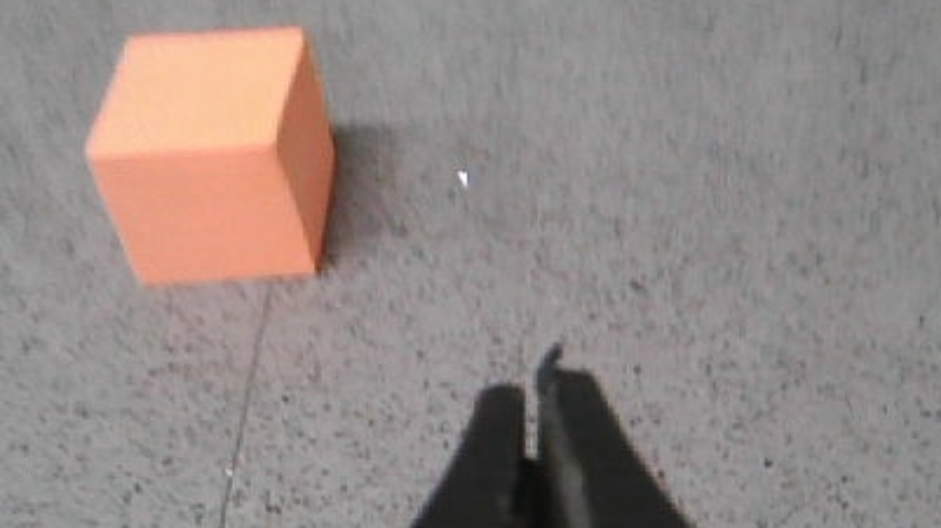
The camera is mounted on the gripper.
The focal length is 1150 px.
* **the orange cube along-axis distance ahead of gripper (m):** 0.24
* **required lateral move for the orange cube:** left
